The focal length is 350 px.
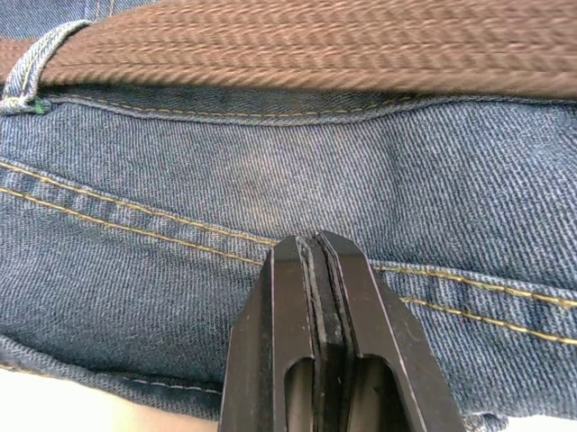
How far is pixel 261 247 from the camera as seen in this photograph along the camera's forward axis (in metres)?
0.098

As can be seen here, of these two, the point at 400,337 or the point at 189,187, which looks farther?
the point at 189,187

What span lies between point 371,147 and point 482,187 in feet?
0.098

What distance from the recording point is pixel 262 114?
0.108m

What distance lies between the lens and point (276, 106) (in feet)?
0.351

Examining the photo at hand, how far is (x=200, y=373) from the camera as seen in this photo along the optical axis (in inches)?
3.82

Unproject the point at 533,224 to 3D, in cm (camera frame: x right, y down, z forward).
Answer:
(5.5, 0.3, 7.9)

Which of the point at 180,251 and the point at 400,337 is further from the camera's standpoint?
the point at 180,251

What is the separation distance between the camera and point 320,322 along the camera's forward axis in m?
0.063

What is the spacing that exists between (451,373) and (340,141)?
0.064 m

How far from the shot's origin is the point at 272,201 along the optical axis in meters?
0.102

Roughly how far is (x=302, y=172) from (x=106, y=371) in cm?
8.0

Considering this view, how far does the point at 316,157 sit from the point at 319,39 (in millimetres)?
32

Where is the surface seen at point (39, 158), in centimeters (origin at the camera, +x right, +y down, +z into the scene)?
(-7.8, -1.6, 10.9)

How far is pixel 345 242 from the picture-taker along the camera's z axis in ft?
0.277

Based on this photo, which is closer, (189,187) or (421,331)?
(421,331)

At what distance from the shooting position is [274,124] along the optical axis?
0.352ft

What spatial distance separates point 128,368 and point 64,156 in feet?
0.220

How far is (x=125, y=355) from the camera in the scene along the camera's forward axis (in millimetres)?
99

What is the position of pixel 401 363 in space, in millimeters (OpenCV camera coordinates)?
(18, 25, 56)

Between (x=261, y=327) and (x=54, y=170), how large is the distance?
0.089 m
